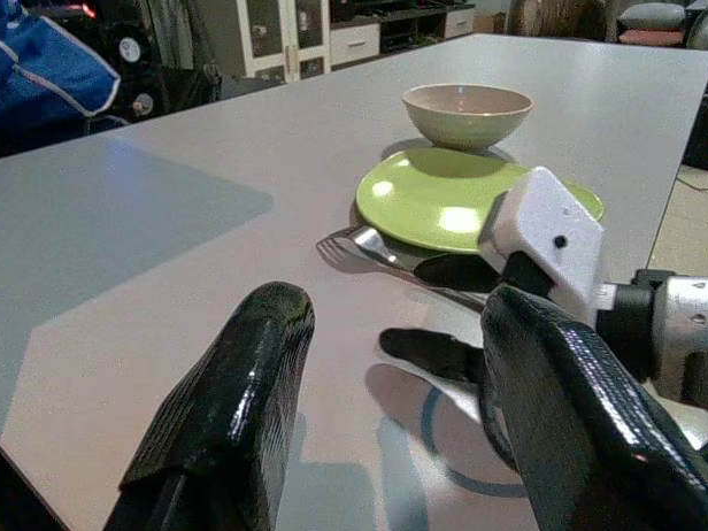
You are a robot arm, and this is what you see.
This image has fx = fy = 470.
- How far is the point at x=398, y=161 from where the picture was taken? Answer in meters. Return JSON.
- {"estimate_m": 0.511}
- How far does the camera sit from the point at x=248, y=322? Answer in meters. Return JSON.
- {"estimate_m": 0.078}
- distance camera the point at x=602, y=426
Answer in meters. Return JSON.
- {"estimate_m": 0.060}
- From this vantage point, how far off is the point at x=44, y=107? Answer in meters. Return JSON.
- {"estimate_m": 0.695}
- Find the depth of the point at x=206, y=369. Answer in meters. Return JSON.
- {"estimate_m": 0.069}
- What's the z-distance of the point at x=431, y=184 from the camera? Answer in meters. Return JSON.
- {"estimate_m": 0.485}
- Range to the point at x=177, y=248? Answer in meters. Return JSON.
- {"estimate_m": 0.393}
- What is the true 3D distance from the point at x=431, y=184 to the point at x=206, y=369? Answer in meters. Return JSON.
- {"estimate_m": 0.439}
